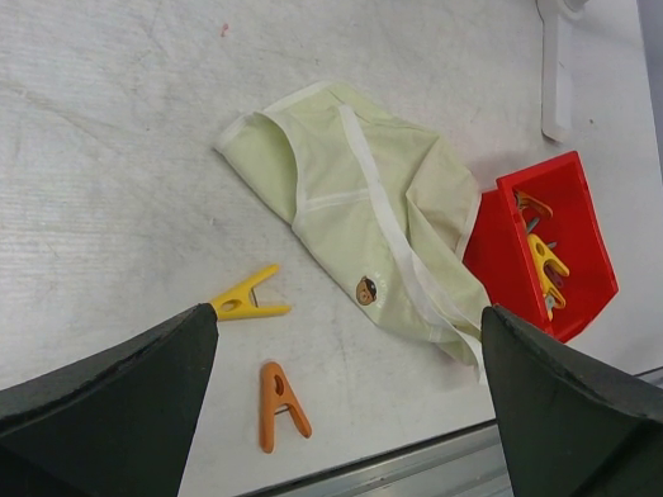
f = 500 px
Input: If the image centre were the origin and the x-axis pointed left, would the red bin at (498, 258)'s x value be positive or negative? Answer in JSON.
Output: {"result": "negative"}
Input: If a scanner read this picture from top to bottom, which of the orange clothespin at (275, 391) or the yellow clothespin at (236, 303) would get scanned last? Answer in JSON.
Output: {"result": "the orange clothespin"}
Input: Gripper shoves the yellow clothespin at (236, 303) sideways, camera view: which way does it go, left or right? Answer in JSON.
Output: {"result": "left"}
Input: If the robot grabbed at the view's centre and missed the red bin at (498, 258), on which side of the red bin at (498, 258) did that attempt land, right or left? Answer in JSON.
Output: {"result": "left"}
